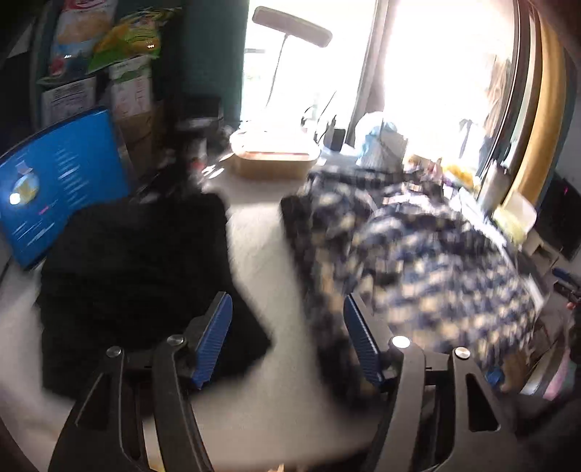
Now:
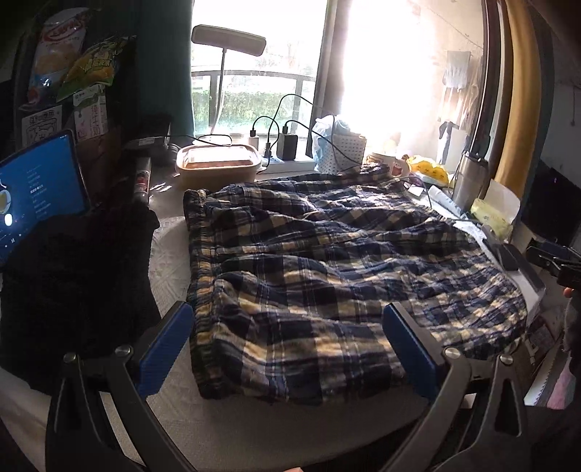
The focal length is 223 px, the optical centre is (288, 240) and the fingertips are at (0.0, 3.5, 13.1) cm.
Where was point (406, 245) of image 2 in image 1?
[449, 246]
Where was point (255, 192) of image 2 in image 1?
[330, 188]
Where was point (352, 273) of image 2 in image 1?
[418, 273]
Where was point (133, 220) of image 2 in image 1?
[199, 208]
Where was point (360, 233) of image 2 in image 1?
[418, 235]
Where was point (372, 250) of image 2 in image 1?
[428, 251]
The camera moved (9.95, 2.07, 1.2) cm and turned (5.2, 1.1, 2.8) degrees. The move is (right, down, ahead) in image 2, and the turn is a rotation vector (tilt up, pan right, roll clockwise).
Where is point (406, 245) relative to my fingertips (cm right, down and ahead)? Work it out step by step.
Same point in image 1: (449, 246)
Lens distortion: too large to triangulate
Depth by eye ≈ 30.5 cm
Right of the camera ≈ 18.0 cm
Down from the camera ≈ 0.7 cm
From the fingertips = (right, down, depth) − fingertips = (18.0, 0.7, 30.5) − (0.0, 3.5, 13.1) = (18.0, -2.8, 17.4) cm
If I closed now, would that point be between the fingertips? no
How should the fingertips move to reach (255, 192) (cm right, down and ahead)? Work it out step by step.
Same point in image 1: (330, 188)
Lens distortion: small
Without the rotation = (330, 188) rotated by (-5.2, -1.1, -2.8) degrees = (323, 207)
Parallax in x = 323 − 255 = 68 px
Pixels from centre = 323 − 288 = 35 px
Depth = (focal length × move right − pixels from centre × move ahead) ÷ parallax = (223 × 9.95 − 35 × 1.2) ÷ 68 = (2218.85 − 42) ÷ 68 = 2176.85 ÷ 68 = 32.0 cm
Right of the camera ≈ -4.8 cm
Down from the camera ≈ -7.1 cm
From the fingertips = (right, down, depth) − fingertips = (-4.8, -7.1, 32.0) − (0.0, 3.5, 13.1) = (-4.8, -10.6, 18.9) cm
If I closed now, would that point be between the fingertips? no
